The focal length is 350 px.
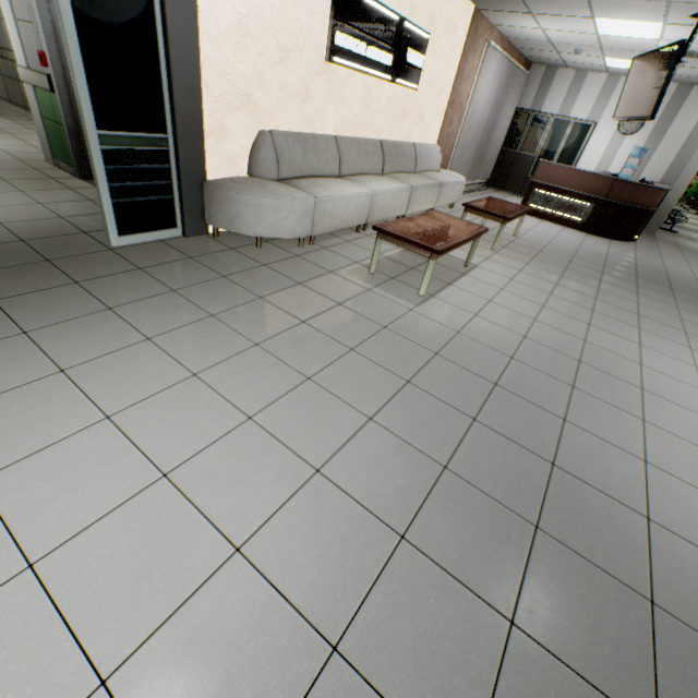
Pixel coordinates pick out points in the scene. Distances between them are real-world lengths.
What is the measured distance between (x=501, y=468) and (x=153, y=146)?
12.9ft

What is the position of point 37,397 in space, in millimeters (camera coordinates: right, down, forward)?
(-1630, 254, 1827)

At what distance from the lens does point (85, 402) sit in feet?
6.08

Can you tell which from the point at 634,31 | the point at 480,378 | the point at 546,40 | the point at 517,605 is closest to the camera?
the point at 517,605

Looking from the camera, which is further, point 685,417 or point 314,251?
point 314,251

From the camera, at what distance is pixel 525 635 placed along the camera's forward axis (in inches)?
52.9

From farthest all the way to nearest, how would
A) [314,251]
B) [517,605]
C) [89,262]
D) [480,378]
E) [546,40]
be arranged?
[546,40], [314,251], [89,262], [480,378], [517,605]

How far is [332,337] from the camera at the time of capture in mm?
2768

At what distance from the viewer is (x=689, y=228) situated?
40.5 feet

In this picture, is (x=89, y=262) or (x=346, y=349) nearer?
(x=346, y=349)

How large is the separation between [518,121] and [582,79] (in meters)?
1.73

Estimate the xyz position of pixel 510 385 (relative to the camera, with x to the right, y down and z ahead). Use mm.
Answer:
(1238, 279, 2668)

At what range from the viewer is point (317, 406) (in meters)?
2.13

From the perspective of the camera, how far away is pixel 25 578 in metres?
1.22

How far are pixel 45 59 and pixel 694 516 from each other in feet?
24.2

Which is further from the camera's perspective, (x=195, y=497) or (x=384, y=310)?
(x=384, y=310)

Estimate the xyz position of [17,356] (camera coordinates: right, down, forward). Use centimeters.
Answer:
(-193, 4, 203)

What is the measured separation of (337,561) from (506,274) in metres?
4.42

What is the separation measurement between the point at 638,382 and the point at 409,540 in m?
2.76

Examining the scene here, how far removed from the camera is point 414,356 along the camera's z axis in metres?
2.76

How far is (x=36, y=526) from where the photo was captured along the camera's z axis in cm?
135

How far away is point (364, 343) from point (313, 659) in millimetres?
1962

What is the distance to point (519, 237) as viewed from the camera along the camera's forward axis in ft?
21.9
